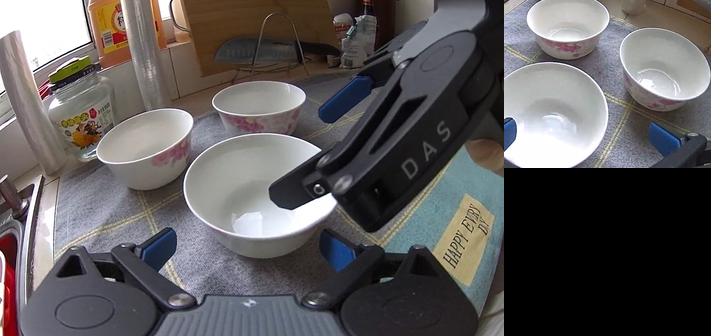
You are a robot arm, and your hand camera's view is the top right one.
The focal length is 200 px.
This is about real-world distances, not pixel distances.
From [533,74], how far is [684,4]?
0.855ft

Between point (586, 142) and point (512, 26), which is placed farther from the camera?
point (512, 26)

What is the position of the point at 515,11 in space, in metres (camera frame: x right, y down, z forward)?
(-0.171, -0.137, 0.343)

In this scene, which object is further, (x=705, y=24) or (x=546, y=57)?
(x=705, y=24)

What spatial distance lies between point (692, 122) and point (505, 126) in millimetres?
215

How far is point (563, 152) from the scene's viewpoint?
0.192m

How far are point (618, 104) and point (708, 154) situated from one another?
170 millimetres

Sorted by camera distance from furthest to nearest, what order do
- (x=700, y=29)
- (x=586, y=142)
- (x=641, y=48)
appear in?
1. (x=700, y=29)
2. (x=641, y=48)
3. (x=586, y=142)

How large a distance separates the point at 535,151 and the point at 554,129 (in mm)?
32

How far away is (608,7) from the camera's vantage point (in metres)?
0.382

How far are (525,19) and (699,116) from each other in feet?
1.022

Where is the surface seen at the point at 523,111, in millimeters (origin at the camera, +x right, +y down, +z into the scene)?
(-86, 29, 198)

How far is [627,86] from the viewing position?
23.1 centimetres

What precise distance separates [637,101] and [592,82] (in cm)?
6.9

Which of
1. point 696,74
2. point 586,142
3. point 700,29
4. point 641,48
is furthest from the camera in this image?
point 700,29

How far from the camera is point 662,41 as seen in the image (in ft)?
0.863

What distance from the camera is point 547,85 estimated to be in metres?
0.206

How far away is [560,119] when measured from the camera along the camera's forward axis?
0.215 metres

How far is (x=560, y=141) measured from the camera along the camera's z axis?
0.200 metres

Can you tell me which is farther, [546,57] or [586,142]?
[546,57]

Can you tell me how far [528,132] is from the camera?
198 millimetres

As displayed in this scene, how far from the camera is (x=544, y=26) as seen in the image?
0.933 ft

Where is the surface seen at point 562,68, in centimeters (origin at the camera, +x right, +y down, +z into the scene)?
(-4.5, -1.5, 20.1)
